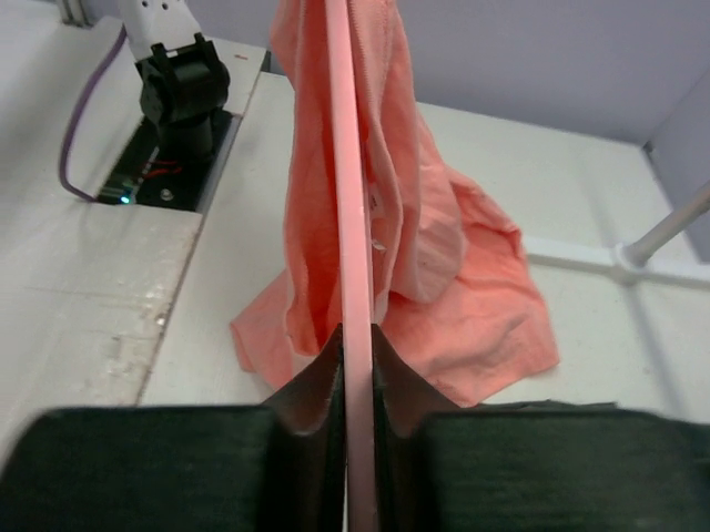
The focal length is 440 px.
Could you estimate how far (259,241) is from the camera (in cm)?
51.5

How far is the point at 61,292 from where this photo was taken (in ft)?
1.40

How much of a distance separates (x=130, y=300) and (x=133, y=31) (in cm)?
26.9

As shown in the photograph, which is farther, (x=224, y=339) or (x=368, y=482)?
(x=224, y=339)

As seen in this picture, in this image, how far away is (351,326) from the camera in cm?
11.7

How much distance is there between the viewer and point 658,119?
80.9cm

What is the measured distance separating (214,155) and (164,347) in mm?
275

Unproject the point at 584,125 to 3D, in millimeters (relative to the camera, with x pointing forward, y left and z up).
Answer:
(826, -421, 281)

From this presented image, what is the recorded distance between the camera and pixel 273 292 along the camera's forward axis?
0.46 metres

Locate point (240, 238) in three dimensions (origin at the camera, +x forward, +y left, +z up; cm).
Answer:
(51.1, 14.5, 4.0)

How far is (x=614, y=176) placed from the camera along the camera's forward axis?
0.73 metres

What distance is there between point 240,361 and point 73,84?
489 millimetres

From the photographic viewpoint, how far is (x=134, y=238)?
1.570 feet

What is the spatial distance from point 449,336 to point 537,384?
0.12 meters

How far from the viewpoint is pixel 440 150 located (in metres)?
0.69

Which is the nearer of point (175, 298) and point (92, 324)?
point (92, 324)

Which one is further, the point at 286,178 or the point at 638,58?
the point at 638,58
